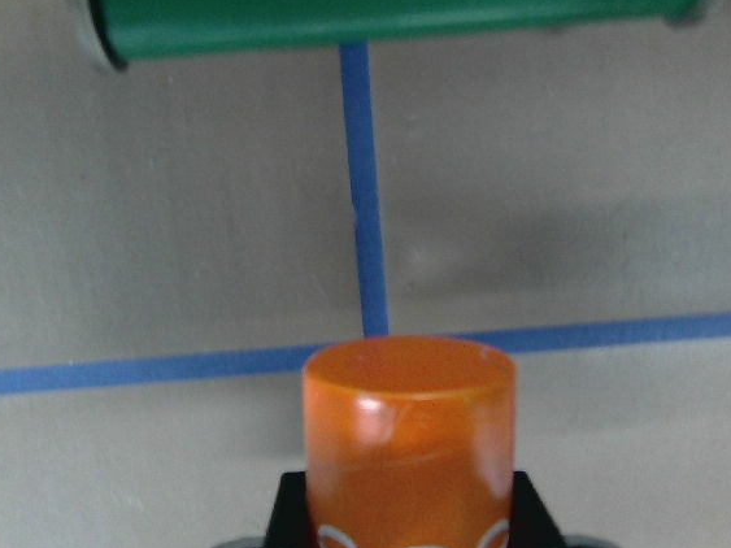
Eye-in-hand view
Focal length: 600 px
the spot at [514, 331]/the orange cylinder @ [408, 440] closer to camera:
The orange cylinder @ [408, 440]
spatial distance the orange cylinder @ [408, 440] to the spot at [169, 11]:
11.2 cm
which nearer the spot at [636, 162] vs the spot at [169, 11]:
The spot at [169, 11]
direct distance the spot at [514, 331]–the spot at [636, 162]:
7.7 cm
